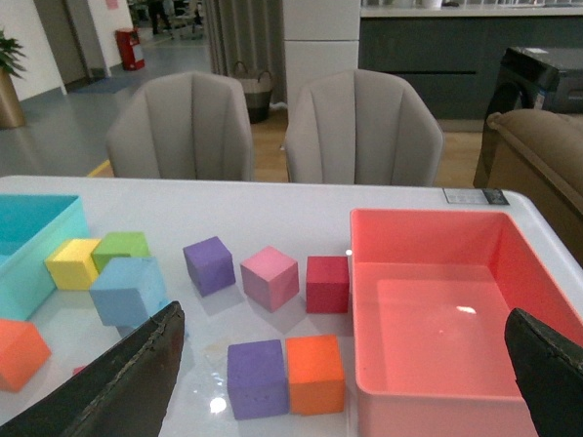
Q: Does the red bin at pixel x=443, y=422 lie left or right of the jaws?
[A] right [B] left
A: [A]
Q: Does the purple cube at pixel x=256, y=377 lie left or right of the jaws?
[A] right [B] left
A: [B]
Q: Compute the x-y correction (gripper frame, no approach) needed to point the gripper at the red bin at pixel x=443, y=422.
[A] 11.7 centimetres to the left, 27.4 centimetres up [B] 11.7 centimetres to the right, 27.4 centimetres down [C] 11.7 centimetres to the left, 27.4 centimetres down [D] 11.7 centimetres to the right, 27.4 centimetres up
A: [B]
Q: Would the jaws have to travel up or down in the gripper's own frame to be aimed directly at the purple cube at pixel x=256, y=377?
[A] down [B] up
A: [A]
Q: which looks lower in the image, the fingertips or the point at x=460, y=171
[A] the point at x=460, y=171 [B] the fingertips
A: [B]
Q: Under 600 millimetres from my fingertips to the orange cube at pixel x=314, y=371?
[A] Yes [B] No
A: [A]
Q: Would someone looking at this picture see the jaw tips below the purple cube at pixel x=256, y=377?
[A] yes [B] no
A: [B]
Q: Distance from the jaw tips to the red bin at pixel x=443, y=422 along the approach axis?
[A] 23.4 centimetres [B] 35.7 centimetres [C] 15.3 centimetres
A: [C]
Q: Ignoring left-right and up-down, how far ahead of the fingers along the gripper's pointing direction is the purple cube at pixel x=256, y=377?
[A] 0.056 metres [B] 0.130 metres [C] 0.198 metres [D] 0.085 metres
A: [C]
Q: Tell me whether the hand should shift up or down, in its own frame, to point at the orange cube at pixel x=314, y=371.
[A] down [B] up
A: [A]
